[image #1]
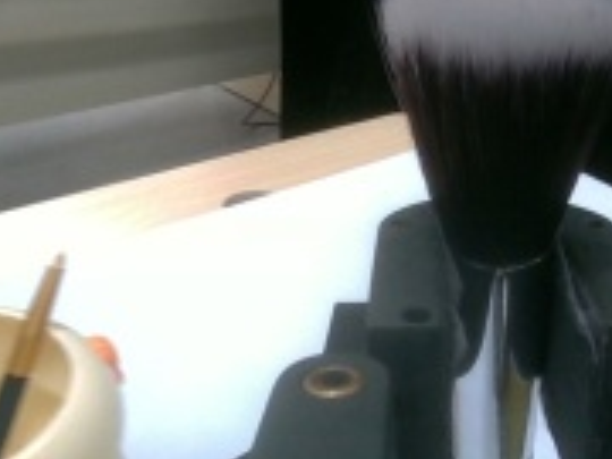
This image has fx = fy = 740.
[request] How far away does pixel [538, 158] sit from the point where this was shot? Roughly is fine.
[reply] about 74 millimeters
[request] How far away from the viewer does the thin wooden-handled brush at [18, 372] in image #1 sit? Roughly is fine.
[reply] about 241 millimeters
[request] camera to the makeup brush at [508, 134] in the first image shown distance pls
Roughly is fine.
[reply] about 73 millimeters
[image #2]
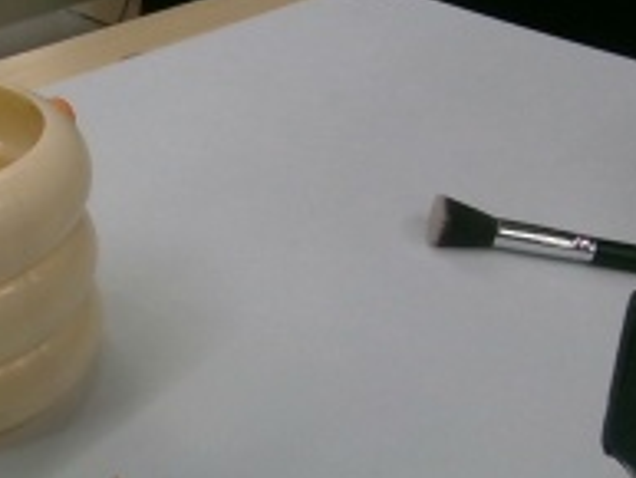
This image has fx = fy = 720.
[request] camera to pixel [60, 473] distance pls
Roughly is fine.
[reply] about 226 millimeters
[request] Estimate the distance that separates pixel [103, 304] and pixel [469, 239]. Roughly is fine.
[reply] about 175 millimeters
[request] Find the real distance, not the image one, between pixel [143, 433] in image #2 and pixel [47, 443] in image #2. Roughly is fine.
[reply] about 34 millimeters
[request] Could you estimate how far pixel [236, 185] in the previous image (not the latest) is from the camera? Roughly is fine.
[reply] about 587 millimeters
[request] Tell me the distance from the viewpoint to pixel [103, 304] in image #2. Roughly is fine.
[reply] about 295 millimeters
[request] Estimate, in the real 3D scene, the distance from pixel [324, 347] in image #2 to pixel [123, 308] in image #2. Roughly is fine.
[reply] about 86 millimeters
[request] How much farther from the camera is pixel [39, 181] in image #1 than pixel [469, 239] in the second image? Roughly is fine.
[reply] 1411 millimeters
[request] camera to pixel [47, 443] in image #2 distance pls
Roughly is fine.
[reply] about 234 millimeters
